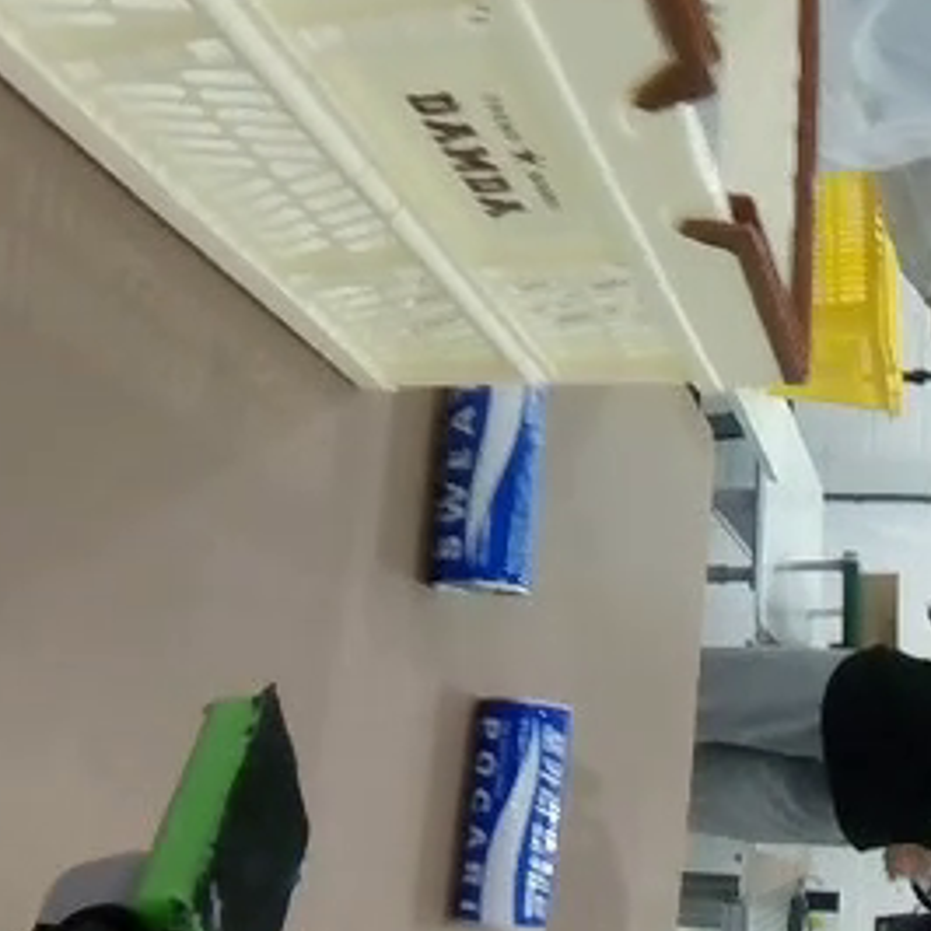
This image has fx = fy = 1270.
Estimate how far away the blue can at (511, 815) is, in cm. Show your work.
Physical size ≈ 5.2 cm
Edge pixels: (466, 811), (557, 821)
Size in pixels = √((557 − 466)² + (821 − 811)²) = 92 px
Depth = focal length × physical size ÷ size in pixels = 1270 × 5.2 ÷ 92 = 71.8 cm
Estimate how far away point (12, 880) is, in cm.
34.6
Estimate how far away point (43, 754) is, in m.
0.368
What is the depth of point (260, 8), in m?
0.316
